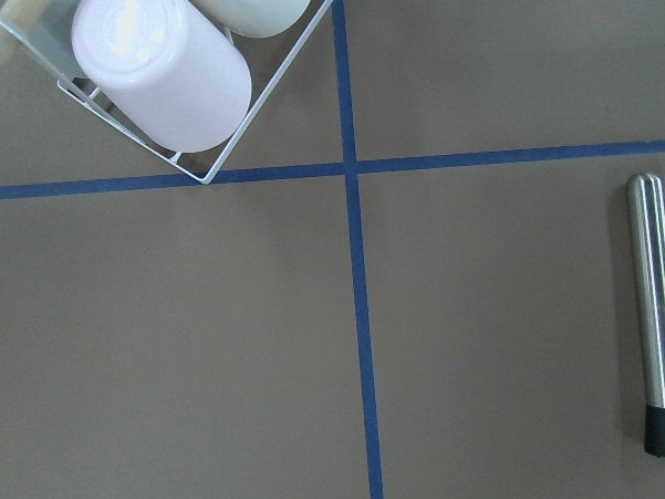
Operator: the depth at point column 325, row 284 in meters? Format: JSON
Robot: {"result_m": 0.393}
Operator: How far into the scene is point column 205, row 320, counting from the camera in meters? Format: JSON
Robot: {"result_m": 0.388}
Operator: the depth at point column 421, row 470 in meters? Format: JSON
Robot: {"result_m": 0.387}
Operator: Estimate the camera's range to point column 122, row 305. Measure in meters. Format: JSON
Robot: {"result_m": 0.387}
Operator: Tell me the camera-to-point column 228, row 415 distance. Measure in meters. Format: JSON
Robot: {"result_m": 0.385}
